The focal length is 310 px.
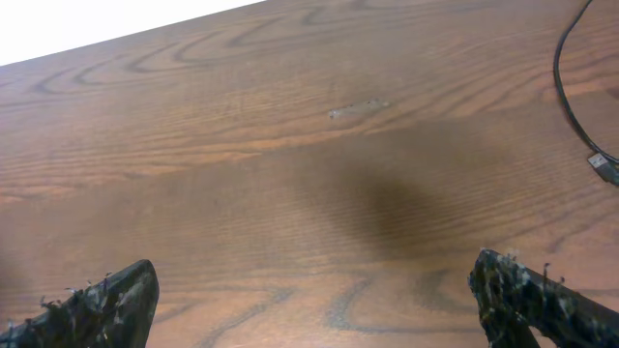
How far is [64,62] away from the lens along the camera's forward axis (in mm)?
617

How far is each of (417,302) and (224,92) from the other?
1.292 feet

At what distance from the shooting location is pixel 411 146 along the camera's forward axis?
39.0 cm

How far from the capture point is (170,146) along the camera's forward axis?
461 millimetres

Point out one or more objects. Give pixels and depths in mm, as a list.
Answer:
- small plug [604, 167]: 332 mm

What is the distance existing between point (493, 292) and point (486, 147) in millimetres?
343

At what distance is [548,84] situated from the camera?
39.5 cm

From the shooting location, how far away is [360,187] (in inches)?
14.83

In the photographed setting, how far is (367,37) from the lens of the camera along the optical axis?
49.3cm

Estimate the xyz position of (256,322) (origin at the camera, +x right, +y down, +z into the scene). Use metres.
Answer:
(-0.052, 0.156, 0.325)

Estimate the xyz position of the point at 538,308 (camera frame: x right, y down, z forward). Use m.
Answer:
(0.049, 0.029, 0.065)

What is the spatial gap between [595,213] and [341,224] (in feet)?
0.843

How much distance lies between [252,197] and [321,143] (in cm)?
11.3

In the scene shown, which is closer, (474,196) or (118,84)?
(474,196)

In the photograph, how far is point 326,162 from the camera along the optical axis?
400 millimetres

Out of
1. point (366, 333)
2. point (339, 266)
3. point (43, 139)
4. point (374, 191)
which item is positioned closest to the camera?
point (366, 333)

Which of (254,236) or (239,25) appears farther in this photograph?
(239,25)

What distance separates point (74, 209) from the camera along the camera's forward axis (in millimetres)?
438
